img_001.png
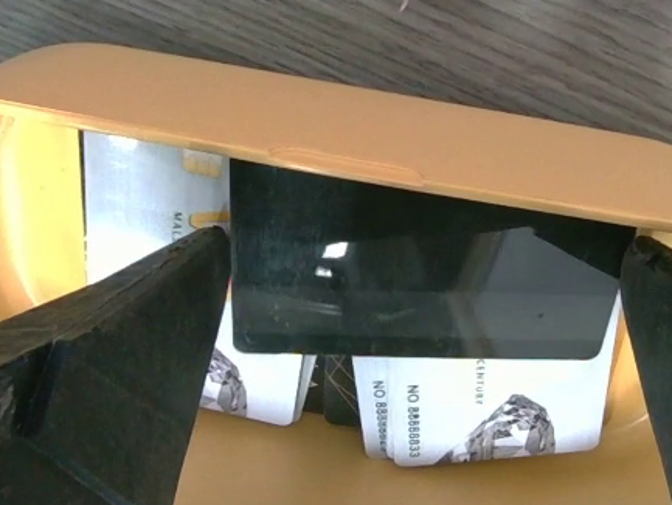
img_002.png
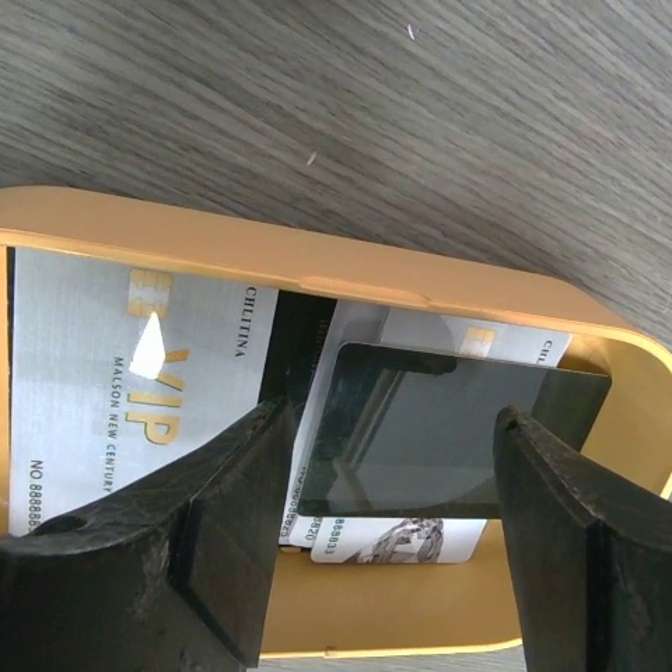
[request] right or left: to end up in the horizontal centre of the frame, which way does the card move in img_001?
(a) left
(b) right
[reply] (a) left
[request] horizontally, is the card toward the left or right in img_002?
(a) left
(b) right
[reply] (a) left
